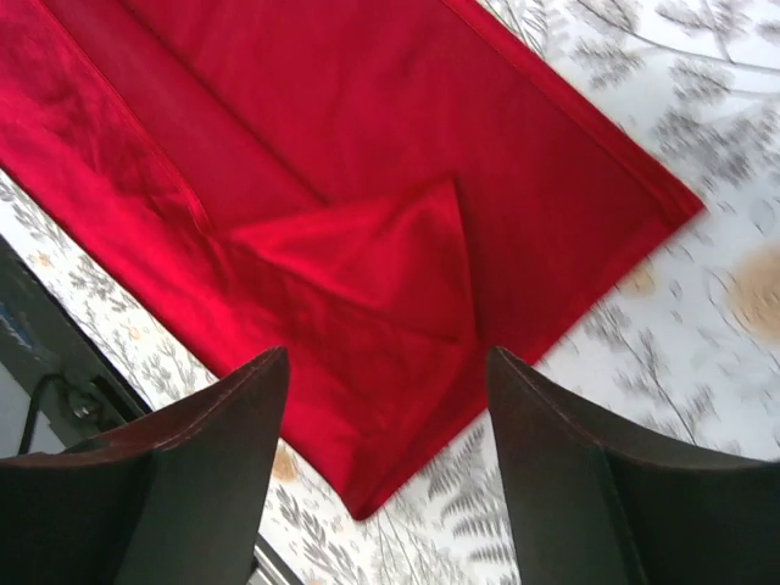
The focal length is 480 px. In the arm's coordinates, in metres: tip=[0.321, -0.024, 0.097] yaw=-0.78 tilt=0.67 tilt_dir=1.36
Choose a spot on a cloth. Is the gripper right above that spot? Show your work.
Cloth: at (301, 183)
Where the gripper would land: (458, 288)
Offset right in the picture ≈ -0.082 m
Offset up in the picture ≈ 0.044 m
Picture right, in the arm's axes = (cos(yaw), sin(yaw)) = (cos(-0.78), sin(-0.78)) = (0.711, -0.703)
Picture up, in the arm's axes = (-sin(yaw), cos(yaw)) = (0.703, 0.711)
Move = offset right * picture right + offset up * picture up = -0.082 * (0.711, -0.703) + 0.044 * (0.703, 0.711) = (-0.027, 0.089) m
New position = tip + move = (0.321, -0.024) + (-0.027, 0.089) = (0.294, 0.065) m
Distance to move = sqrt((-0.027)^2 + 0.089^2) = 0.093 m
Lined up (within 0.02 m)? 0.093 >= 0.02, so no
